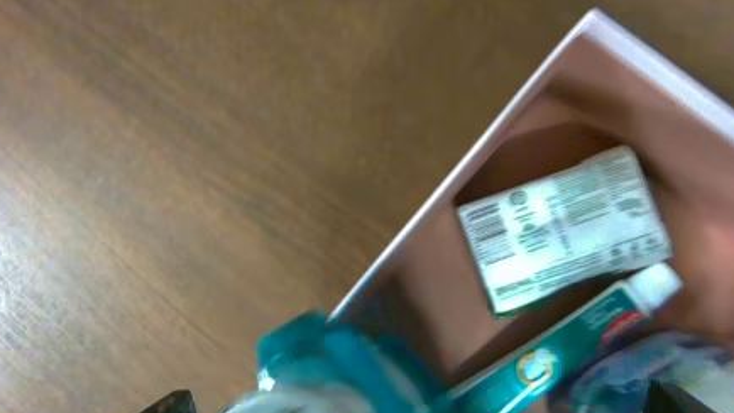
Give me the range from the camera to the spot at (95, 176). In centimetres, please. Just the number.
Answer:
30.7
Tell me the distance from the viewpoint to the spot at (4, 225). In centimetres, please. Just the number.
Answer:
30.9
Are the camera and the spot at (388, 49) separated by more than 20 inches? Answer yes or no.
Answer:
no
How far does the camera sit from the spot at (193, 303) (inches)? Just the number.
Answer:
11.5
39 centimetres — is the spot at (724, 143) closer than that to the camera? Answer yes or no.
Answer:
yes
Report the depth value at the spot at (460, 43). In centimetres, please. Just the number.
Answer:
29.3
